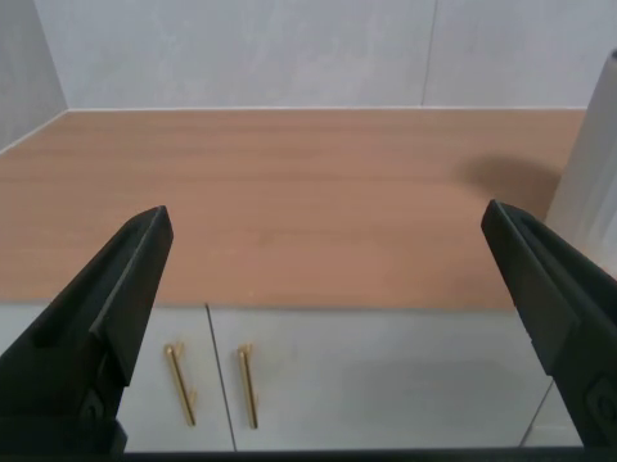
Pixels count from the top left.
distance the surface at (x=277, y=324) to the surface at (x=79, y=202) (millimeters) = 334
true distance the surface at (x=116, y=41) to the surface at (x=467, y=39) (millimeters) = 708
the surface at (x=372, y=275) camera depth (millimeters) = 428
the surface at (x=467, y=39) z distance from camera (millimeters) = 840
